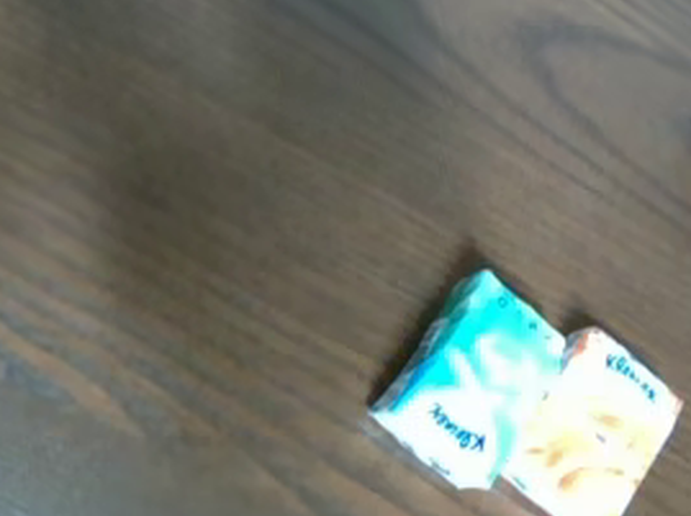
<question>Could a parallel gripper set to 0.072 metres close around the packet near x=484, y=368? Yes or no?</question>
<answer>yes</answer>
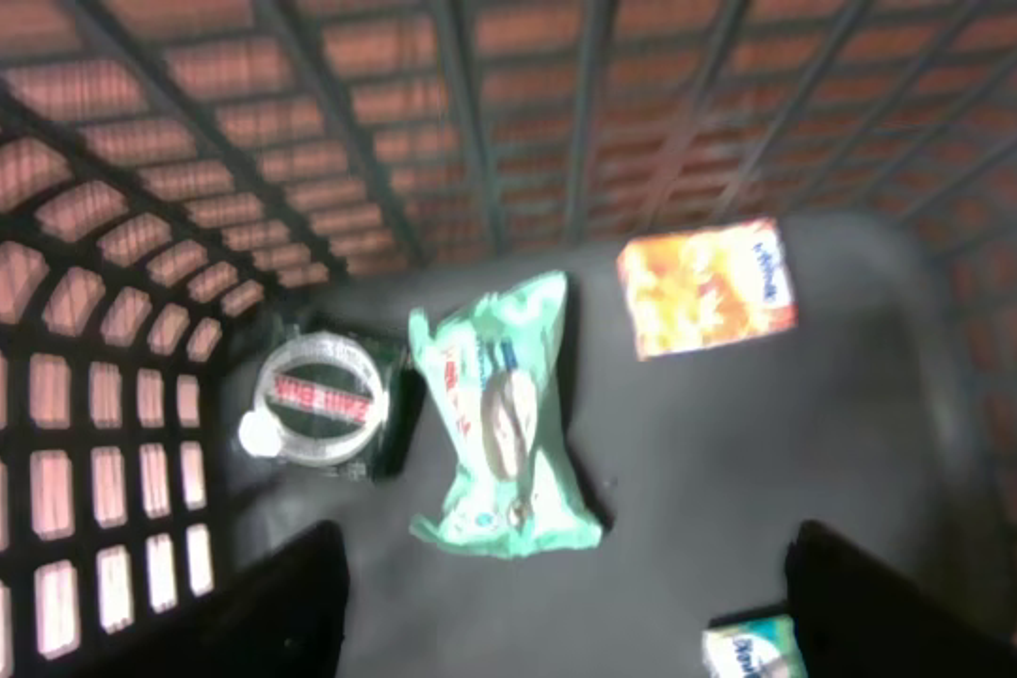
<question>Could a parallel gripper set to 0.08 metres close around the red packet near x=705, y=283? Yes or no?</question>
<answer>yes</answer>
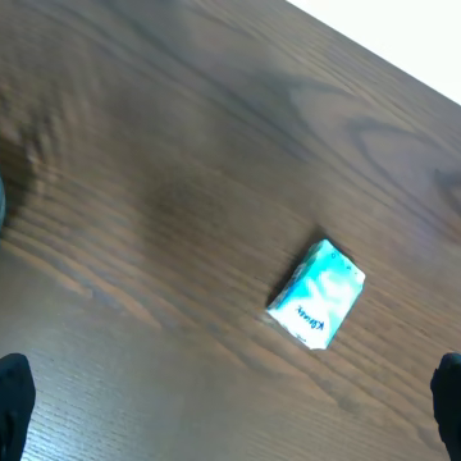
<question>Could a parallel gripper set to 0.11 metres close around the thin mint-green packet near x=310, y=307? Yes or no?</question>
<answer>yes</answer>
